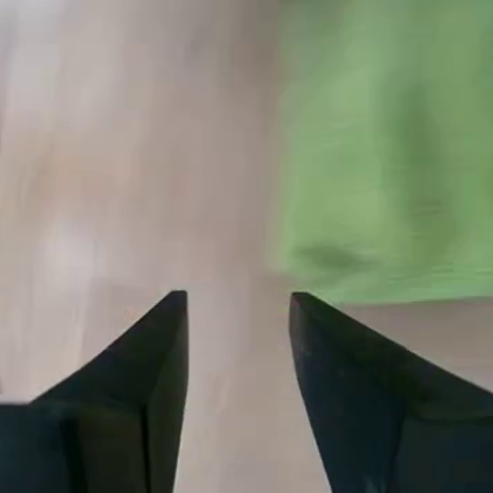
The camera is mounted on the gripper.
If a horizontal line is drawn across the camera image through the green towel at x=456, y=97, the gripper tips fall below it.
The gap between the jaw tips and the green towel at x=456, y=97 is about 4.6 in.
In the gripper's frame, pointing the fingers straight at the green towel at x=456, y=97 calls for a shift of 3.2 in right and 2.0 in up.
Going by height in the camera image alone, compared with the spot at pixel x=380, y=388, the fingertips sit higher.
